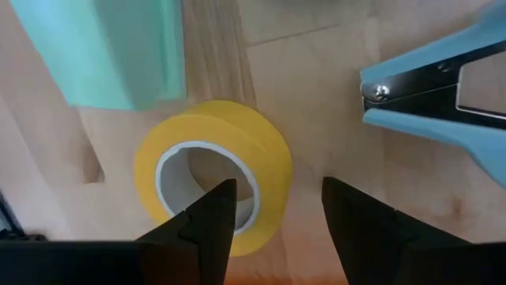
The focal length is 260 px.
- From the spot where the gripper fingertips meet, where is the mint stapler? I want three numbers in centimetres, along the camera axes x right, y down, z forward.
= [-5.3, -4.6, -3.7]
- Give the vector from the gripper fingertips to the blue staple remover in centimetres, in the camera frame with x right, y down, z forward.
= [4.3, -3.6, -3.7]
